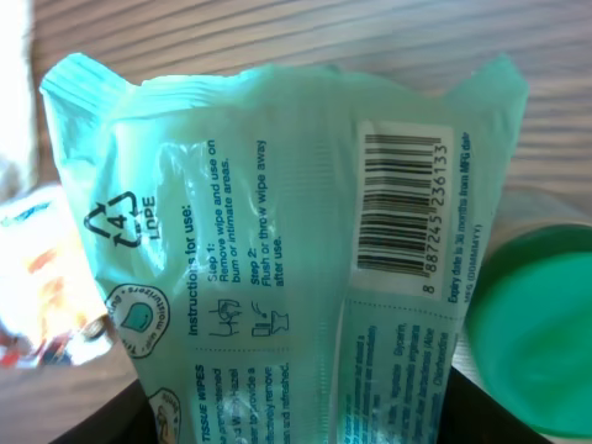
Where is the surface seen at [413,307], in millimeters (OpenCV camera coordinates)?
(18, 13, 62)

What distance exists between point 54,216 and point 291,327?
19.5 centimetres

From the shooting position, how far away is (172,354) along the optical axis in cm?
6.2

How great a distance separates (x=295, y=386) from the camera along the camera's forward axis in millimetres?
62

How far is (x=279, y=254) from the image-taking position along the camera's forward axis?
6.1 centimetres

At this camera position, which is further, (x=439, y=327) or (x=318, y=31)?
(x=318, y=31)

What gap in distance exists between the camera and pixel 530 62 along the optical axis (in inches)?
6.56

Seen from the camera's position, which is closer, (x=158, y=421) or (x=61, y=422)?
(x=158, y=421)

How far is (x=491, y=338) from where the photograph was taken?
12.1 cm

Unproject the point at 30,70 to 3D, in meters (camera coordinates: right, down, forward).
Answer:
(-0.144, -0.082, 0.220)

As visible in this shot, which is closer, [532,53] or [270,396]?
[270,396]

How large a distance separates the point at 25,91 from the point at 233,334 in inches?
8.80

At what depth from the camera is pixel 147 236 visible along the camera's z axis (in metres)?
0.062

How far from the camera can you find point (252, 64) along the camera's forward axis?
0.193m

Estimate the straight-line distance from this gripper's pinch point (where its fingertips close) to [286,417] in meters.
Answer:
0.033

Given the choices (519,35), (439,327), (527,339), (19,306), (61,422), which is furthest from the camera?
(61,422)

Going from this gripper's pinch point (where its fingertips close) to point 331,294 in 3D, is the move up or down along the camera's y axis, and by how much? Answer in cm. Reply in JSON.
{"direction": "up", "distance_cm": 2.3}

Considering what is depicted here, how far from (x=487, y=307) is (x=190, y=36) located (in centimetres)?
17.8

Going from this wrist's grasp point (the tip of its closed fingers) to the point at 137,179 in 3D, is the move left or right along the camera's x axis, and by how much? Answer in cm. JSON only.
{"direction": "left", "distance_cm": 2.7}

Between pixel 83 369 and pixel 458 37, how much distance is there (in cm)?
30.7

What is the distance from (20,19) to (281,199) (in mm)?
232

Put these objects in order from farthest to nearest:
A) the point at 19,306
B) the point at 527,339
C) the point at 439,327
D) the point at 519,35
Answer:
1. the point at 19,306
2. the point at 519,35
3. the point at 527,339
4. the point at 439,327

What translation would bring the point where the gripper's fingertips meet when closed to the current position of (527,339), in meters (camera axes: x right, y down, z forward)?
(0.067, 0.001, 0.023)

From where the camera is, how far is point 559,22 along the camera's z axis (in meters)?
0.160

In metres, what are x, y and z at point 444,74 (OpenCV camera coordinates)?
(0.066, -0.066, 0.176)

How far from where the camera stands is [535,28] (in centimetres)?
16.2
